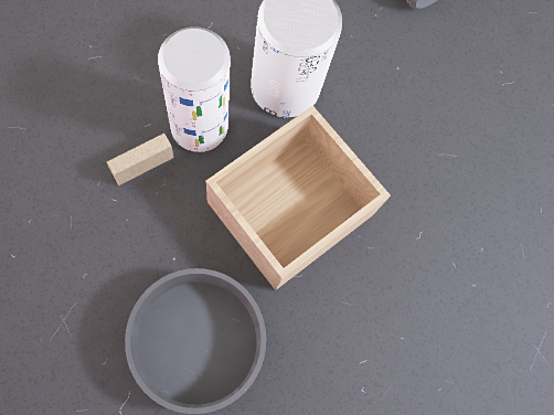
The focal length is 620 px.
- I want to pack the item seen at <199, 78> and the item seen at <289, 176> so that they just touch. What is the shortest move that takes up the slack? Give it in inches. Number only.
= 1.4
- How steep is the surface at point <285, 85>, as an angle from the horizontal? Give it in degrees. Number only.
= 90
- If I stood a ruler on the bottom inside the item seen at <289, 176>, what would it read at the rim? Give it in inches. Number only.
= 2.2
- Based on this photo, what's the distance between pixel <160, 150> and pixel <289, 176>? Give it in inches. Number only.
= 4.7
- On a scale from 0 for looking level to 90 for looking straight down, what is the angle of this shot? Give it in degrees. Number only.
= 74
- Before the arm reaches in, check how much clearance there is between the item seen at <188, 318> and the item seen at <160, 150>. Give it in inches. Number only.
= 4.0
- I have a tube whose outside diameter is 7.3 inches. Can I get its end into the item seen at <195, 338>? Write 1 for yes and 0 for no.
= 0
